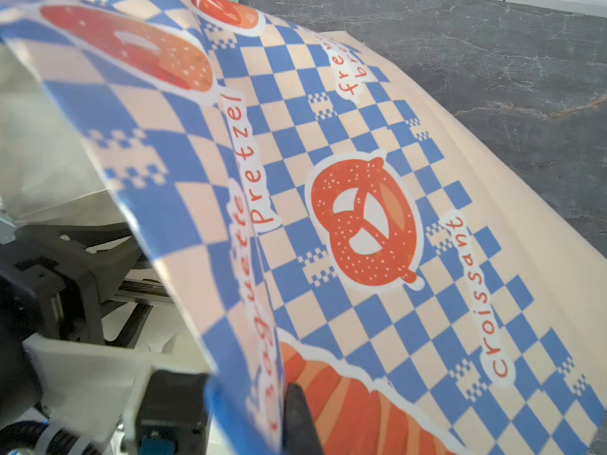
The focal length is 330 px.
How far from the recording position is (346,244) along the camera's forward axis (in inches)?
6.60

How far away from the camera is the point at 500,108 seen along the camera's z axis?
396 mm

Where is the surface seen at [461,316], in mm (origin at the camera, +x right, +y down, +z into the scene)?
(80, 42, 175)

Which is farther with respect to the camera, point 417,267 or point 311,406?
point 417,267

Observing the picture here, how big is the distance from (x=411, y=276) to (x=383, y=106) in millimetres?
102

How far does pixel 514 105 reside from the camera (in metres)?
0.396

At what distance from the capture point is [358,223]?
0.572ft

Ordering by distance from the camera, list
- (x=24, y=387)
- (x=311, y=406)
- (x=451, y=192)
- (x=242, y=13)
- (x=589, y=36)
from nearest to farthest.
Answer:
(x=311, y=406)
(x=24, y=387)
(x=242, y=13)
(x=451, y=192)
(x=589, y=36)

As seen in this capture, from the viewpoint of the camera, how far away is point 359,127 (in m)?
0.197

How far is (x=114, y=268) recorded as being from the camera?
0.181 m

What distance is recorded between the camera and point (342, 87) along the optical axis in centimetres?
20.2

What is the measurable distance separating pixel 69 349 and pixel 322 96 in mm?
181

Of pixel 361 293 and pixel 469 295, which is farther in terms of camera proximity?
pixel 469 295

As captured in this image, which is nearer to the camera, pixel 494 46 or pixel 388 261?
pixel 388 261

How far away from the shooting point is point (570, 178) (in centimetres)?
36.3

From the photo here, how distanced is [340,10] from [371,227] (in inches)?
16.65

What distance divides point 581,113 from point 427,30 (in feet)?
0.663

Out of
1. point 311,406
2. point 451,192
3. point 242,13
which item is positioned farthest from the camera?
point 451,192

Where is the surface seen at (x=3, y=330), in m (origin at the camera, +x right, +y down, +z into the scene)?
(-0.143, 0.046, 0.147)

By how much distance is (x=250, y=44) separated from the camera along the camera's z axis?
177mm

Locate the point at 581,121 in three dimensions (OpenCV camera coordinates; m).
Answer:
(0.304, -0.109, 0.381)

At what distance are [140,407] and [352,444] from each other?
98 millimetres

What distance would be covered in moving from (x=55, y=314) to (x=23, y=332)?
1.7 cm
